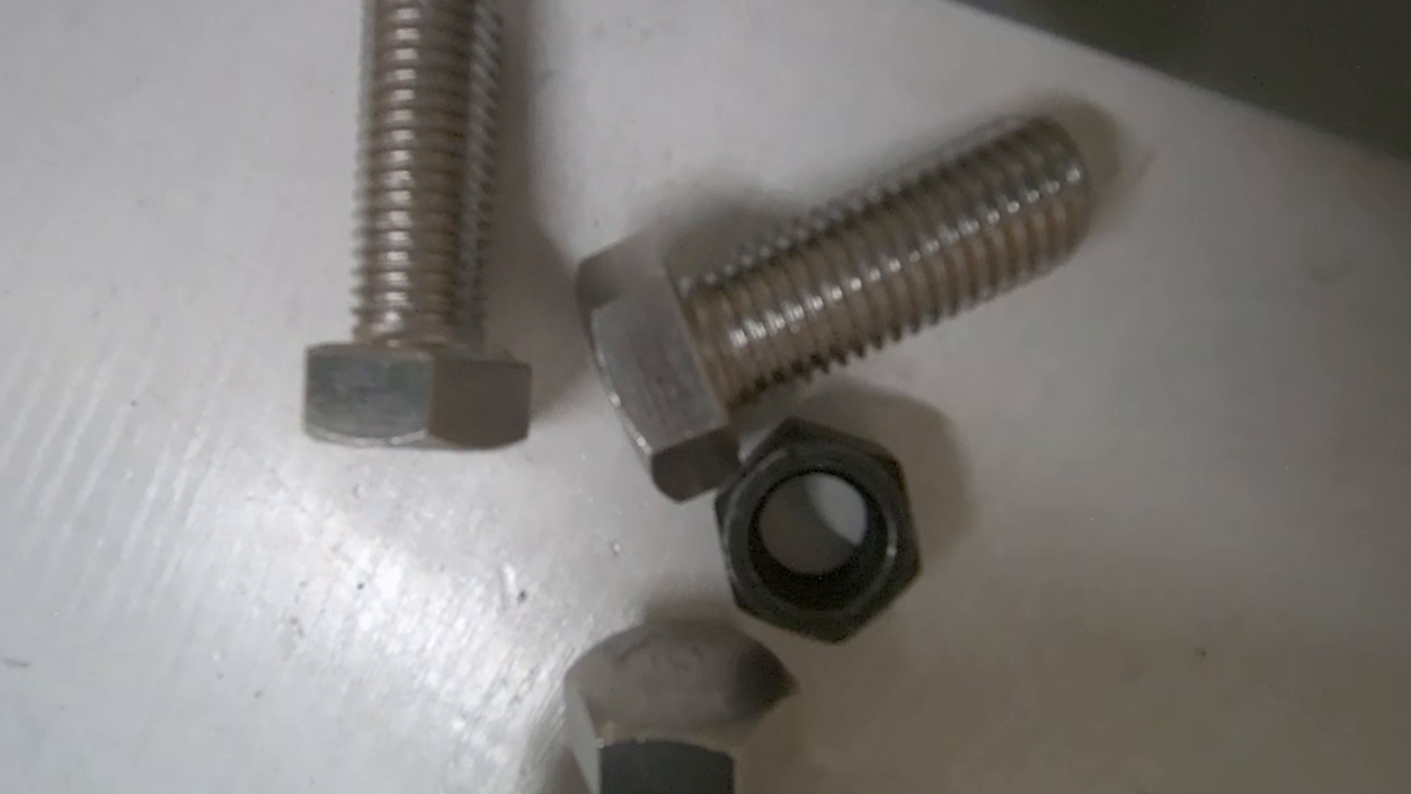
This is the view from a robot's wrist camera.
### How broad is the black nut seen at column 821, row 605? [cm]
~2.1 centimeters

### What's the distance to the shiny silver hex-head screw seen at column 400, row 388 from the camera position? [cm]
~7.7 centimeters

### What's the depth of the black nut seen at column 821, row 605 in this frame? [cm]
~8.5 centimeters

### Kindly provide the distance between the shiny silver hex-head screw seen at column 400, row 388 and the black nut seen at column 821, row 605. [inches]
~2.0 inches

